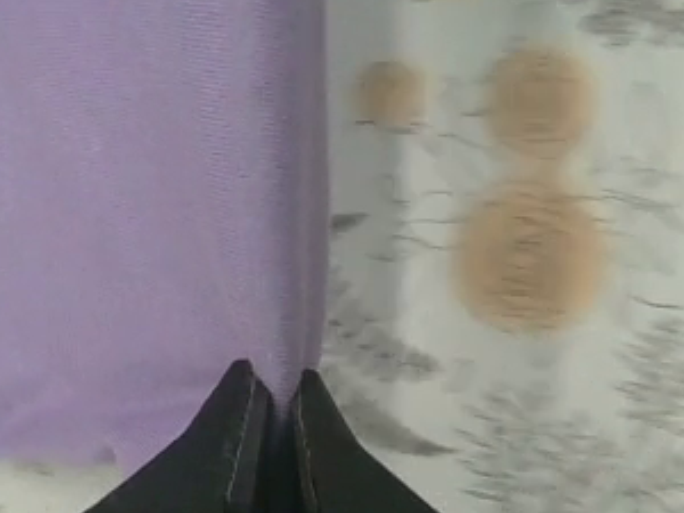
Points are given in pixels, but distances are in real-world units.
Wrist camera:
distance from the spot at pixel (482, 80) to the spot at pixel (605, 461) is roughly 4 in
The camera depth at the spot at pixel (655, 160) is 9 in.
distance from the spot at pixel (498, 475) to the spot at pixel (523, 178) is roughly 3 in
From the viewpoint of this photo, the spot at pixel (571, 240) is 9 in away.
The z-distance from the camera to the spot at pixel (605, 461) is 9 in.
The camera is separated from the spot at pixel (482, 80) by 10 in.
